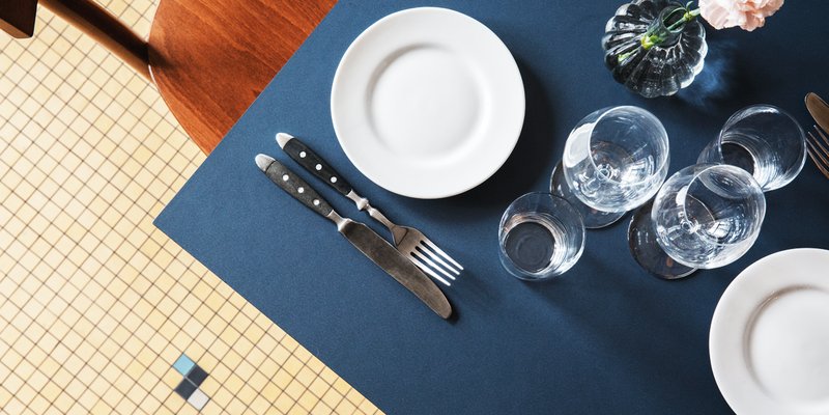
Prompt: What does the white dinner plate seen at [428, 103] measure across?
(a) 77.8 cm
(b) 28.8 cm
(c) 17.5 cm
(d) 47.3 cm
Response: c

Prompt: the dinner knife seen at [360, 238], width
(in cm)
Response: 2.0 cm

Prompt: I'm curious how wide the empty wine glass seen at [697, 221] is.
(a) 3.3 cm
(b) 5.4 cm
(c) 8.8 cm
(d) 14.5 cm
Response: c

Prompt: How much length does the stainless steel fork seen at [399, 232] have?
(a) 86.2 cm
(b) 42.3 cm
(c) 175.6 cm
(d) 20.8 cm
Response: d

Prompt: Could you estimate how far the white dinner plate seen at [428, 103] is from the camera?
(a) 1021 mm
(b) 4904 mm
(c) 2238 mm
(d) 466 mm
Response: a

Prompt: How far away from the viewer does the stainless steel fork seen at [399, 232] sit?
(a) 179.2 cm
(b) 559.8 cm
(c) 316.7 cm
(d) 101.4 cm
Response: d

